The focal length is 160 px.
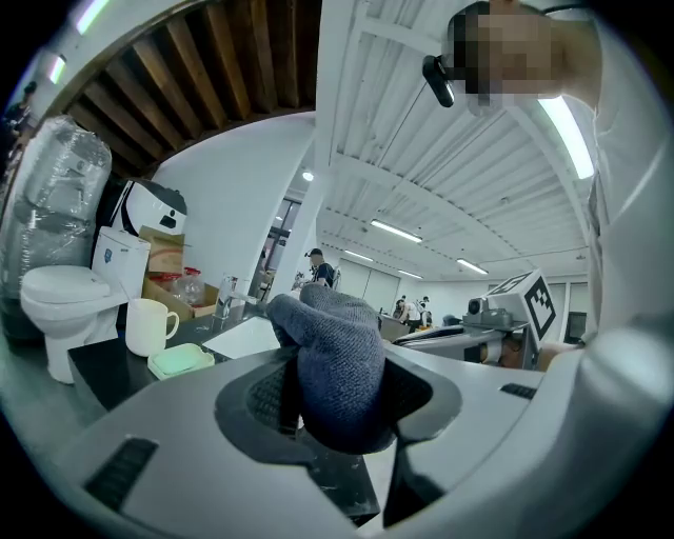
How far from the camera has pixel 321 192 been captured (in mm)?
2189

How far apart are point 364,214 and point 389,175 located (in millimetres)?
1405

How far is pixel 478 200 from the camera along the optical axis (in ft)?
5.93

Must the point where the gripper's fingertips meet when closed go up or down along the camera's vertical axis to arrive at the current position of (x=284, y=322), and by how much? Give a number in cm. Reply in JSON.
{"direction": "up", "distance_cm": 2.3}

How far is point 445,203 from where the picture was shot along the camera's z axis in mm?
2130

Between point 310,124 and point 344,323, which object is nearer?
point 344,323

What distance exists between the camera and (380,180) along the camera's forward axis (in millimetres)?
2033

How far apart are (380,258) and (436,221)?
1945 mm

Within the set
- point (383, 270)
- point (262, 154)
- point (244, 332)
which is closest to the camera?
point (244, 332)

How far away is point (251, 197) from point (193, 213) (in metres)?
0.57

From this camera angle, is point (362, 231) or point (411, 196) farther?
point (362, 231)

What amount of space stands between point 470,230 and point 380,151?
1.99m

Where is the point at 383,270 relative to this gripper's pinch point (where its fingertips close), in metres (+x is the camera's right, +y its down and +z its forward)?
(1.396, -0.018, 4.525)

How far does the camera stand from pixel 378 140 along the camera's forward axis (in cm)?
158.6

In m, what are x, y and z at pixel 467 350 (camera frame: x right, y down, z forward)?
(0.116, 0.073, 0.110)

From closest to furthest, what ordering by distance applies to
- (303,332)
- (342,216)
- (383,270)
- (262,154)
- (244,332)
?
(303,332)
(244,332)
(262,154)
(342,216)
(383,270)

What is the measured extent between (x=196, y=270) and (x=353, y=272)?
382.4cm

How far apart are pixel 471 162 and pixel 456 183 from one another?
0.42 m

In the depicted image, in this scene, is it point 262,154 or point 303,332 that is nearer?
point 303,332

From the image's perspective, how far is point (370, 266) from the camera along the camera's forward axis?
15.155ft

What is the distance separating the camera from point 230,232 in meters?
1.17

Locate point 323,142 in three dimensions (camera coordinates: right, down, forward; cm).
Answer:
(-15.1, -148.1, 157.6)

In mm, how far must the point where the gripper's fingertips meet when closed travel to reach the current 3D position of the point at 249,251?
1313

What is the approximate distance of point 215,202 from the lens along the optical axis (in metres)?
1.15

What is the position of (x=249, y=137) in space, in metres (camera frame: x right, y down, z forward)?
(-0.905, -1.361, 1.241)

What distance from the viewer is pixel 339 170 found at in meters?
2.08

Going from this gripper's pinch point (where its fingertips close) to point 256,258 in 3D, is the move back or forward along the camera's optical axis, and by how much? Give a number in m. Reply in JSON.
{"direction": "forward", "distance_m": 1.135}
